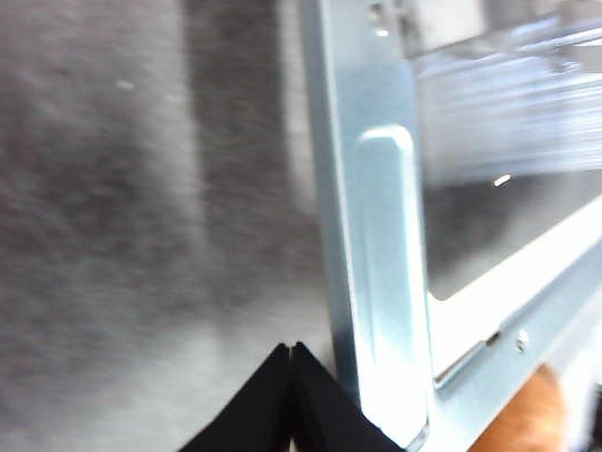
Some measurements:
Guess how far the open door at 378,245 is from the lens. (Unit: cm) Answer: The open door at 378,245 sits about 12.0 cm away.
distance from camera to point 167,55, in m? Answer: It's about 0.121 m away.
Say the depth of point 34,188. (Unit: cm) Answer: About 10.2 cm.
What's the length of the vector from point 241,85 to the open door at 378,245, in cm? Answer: I get 5.8 cm.
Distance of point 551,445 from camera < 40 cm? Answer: yep
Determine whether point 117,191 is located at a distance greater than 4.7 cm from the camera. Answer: yep
